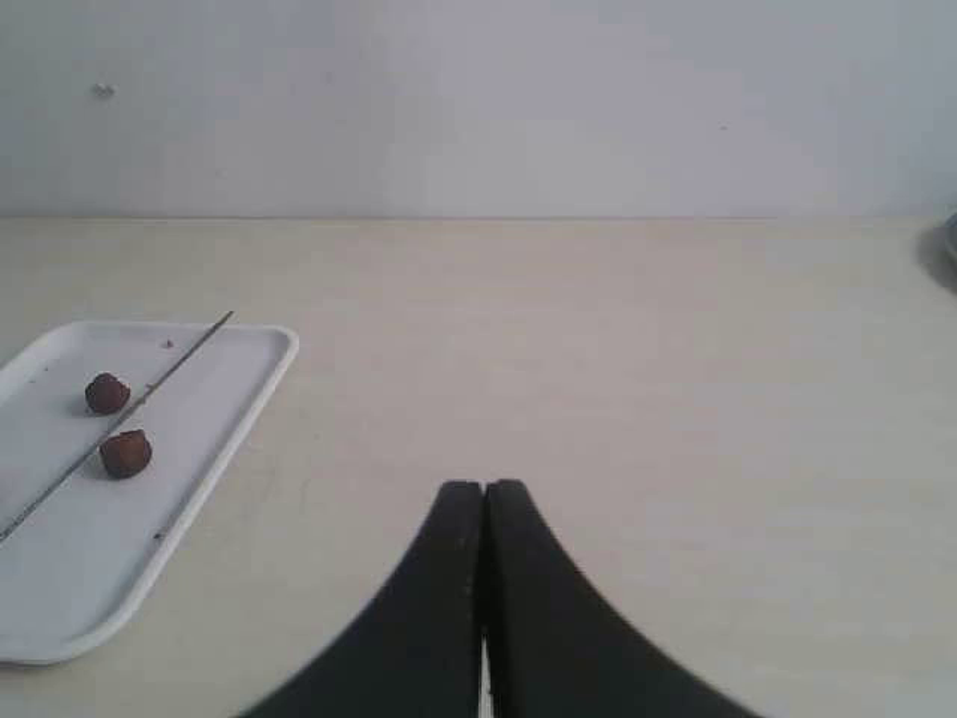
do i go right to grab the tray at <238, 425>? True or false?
False
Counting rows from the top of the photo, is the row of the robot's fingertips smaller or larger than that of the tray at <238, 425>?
Larger
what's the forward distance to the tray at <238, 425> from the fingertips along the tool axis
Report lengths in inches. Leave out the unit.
10.5
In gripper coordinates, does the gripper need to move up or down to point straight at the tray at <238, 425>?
down
